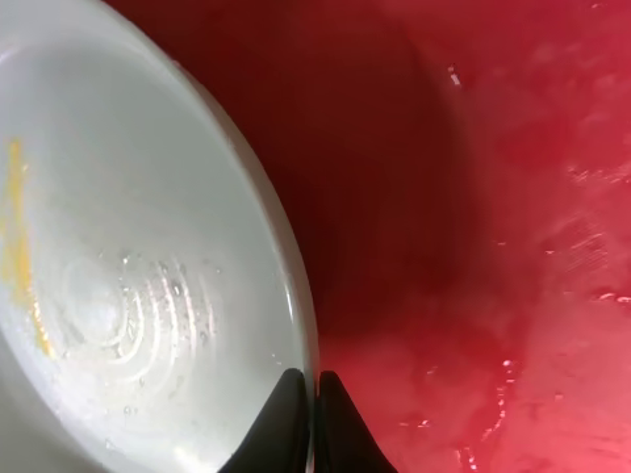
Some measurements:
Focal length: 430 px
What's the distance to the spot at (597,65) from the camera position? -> I'd say 7.8 cm.
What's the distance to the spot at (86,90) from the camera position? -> I'd say 12.1 cm.
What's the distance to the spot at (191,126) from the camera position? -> I'd say 11.0 cm.
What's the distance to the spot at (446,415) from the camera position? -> I'd say 10.6 cm.
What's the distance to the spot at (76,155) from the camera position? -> I'd say 12.8 cm.
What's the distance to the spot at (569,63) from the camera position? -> I'd say 7.9 cm.
